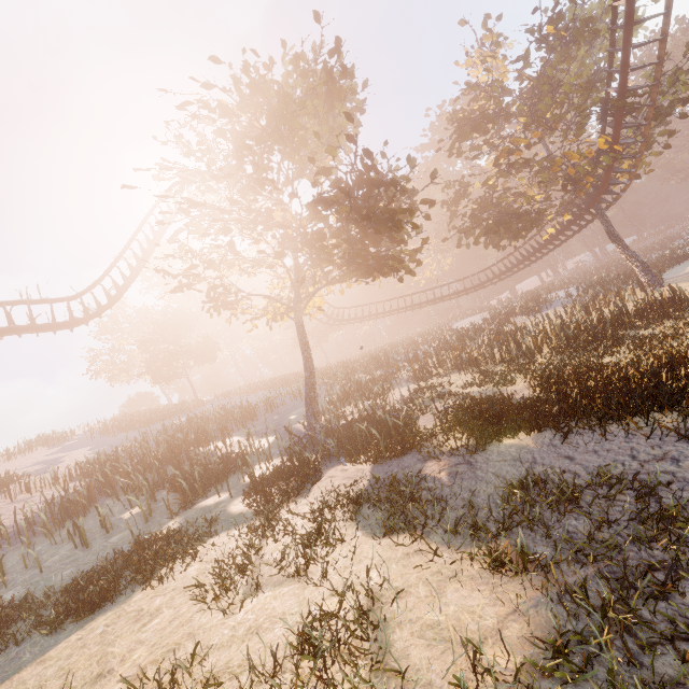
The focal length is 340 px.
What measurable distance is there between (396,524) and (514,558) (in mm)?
2141

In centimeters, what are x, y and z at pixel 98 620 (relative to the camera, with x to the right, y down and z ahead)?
(-476, 535, 667)

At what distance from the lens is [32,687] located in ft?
17.9

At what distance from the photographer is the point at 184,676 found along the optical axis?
4.70 meters

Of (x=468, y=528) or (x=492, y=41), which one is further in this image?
(x=492, y=41)

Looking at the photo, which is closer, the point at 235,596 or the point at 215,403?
the point at 235,596

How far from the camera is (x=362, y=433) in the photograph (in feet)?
39.6

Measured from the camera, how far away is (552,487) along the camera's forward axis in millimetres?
5645

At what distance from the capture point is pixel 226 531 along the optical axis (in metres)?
8.67

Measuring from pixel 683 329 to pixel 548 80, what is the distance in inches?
660

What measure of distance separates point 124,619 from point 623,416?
10.8 meters

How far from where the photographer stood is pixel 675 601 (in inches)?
134

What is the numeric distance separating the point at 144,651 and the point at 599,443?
8.74 m

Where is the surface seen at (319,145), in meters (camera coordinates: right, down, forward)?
(-1.04, -8.14, 14.12)

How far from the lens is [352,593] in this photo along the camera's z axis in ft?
16.4

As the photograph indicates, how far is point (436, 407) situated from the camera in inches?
511

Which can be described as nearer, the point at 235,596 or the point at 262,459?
the point at 235,596

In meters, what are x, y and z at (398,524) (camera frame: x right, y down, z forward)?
(1.02, 3.39, 6.47)

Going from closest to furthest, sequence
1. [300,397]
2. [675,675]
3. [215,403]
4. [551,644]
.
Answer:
[675,675] < [551,644] < [300,397] < [215,403]

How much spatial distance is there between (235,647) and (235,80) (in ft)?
49.9

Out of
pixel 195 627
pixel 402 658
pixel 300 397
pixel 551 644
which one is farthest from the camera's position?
pixel 300 397

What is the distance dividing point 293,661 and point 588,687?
320 centimetres

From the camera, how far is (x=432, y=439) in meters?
9.86
